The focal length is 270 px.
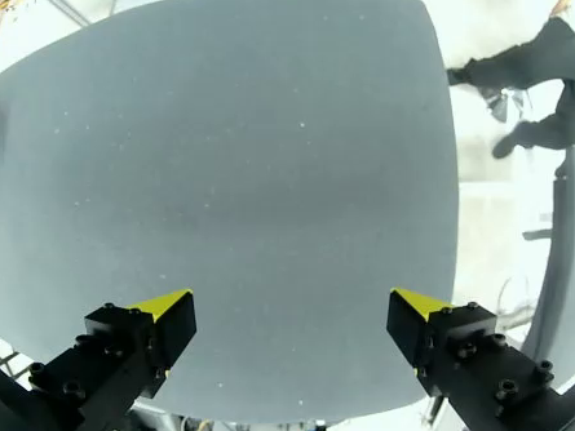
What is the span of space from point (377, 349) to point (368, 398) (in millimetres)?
101

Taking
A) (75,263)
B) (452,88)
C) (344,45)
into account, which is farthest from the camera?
(452,88)

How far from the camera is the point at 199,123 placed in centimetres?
32.3

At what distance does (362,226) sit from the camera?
331mm

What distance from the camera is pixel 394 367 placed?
0.347 meters

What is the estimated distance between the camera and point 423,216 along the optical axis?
32.9cm

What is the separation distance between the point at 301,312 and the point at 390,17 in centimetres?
43.9

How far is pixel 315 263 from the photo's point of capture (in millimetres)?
335

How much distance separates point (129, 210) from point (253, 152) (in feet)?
0.625

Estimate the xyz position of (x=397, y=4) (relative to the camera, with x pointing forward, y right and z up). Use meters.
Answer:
(0.302, 0.170, 0.320)

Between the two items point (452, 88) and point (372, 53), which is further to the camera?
point (452, 88)

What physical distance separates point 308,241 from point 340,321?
0.119 meters

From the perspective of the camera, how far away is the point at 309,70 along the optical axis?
0.315 meters

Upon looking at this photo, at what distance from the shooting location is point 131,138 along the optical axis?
32.5 cm

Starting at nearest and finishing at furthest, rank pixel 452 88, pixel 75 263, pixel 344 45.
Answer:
pixel 344 45, pixel 75 263, pixel 452 88

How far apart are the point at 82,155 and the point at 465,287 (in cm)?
153.1

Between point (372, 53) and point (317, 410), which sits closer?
point (372, 53)

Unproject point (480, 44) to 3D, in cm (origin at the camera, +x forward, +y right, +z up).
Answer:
(102.4, 108.6, 93.0)

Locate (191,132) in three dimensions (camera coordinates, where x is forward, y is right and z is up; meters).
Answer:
(0.324, -0.123, 0.105)

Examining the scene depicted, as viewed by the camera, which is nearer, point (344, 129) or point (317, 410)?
point (344, 129)

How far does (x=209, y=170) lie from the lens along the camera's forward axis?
32.8 centimetres

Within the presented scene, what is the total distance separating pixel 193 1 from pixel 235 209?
1.074ft

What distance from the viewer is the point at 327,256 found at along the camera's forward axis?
33.4 centimetres
